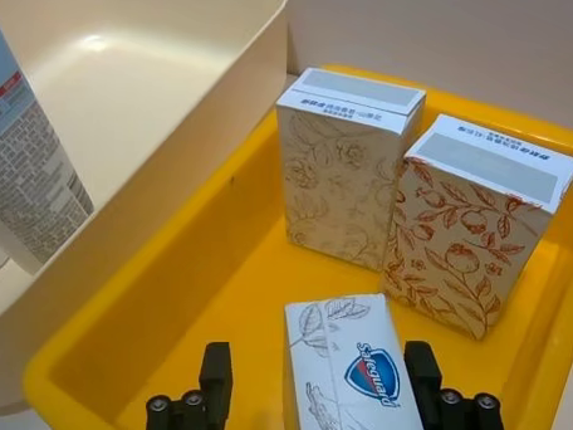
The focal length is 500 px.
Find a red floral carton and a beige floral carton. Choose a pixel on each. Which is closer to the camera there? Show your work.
Red floral carton: pixel (468, 223), depth ≈ 20.7 cm
Beige floral carton: pixel (343, 167), depth ≈ 24.0 cm
Comparison: 20.7 < 24.0
Closer: red floral carton
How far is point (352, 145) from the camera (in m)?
0.23
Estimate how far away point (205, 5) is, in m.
0.41
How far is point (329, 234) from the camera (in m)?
0.28
